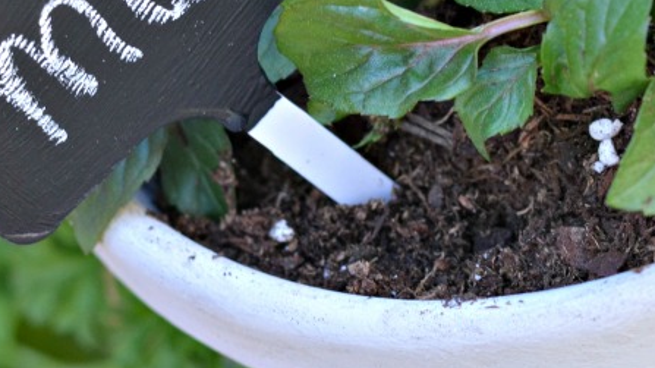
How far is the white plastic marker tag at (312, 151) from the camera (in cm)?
55.9
